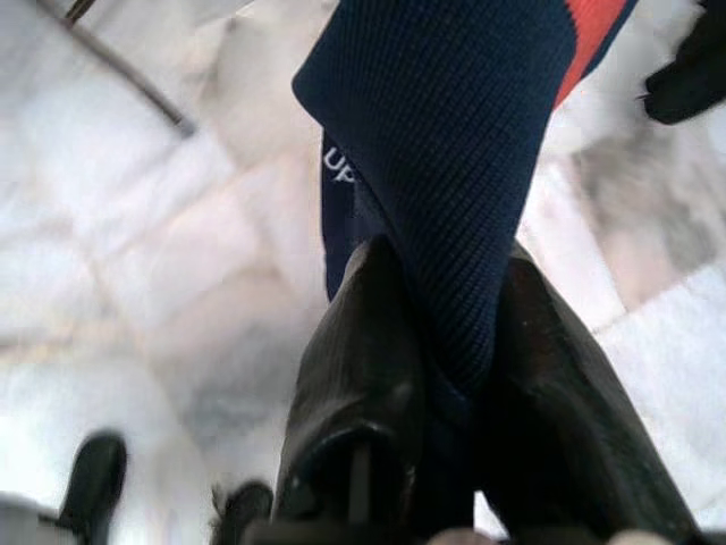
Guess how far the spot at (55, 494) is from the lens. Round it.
~64 cm

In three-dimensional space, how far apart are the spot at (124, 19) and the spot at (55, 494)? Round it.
~84 cm

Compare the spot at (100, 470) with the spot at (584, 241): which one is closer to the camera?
the spot at (100, 470)

